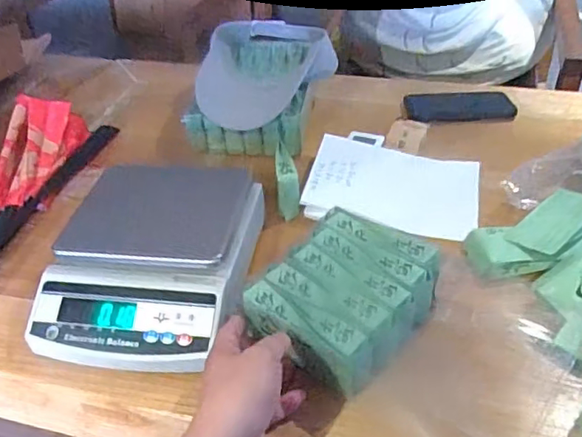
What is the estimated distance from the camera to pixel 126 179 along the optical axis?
0.67 metres

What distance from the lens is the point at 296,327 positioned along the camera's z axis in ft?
1.69

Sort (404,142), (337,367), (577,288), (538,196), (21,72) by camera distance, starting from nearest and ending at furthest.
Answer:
1. (337,367)
2. (577,288)
3. (538,196)
4. (404,142)
5. (21,72)

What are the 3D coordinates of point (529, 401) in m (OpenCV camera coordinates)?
(0.211, 0.161, 0.502)

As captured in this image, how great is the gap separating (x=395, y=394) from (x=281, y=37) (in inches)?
26.53

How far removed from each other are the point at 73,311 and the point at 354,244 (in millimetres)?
288

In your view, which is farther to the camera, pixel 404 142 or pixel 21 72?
pixel 21 72

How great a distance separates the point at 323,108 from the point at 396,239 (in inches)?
15.21

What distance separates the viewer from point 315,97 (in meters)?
0.94

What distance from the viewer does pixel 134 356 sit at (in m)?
0.53

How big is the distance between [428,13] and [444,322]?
107.7 cm

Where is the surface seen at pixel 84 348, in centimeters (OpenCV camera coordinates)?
(-19.7, 12.3, 54.3)

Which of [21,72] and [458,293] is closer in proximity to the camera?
[458,293]

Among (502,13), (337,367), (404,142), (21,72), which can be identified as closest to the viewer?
(337,367)

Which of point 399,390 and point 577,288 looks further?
point 577,288

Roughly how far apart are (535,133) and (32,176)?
0.71 m

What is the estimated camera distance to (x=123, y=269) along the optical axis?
0.58 m

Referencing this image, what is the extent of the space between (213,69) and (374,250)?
42.3cm

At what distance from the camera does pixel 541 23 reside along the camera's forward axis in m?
1.40

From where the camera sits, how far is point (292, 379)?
544mm

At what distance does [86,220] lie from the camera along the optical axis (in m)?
0.61

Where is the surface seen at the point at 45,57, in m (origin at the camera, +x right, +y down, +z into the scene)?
(-0.468, -0.306, 1.087)

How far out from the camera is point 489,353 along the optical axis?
0.54 metres
